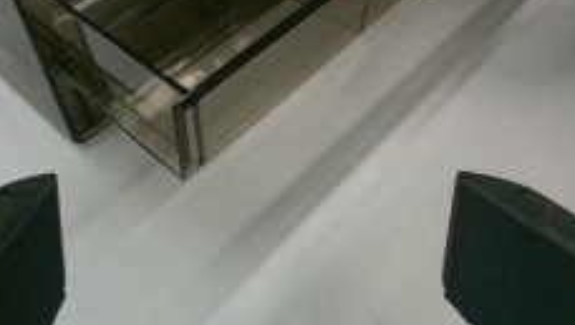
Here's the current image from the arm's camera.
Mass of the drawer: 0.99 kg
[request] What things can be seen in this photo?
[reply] There is a tinted drawer sticking out of its housing, a pale surface beneath it, and two dark gripper fingers.
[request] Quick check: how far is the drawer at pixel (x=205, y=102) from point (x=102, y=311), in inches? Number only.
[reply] 3.0
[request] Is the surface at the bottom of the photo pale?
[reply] Yes, it is.
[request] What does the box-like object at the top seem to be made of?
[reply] It seems to be made of smoky, see-through plastic.
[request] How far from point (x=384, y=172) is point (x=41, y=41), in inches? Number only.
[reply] 4.8
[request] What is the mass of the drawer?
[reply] The mass of the drawer is 0.99 kg.
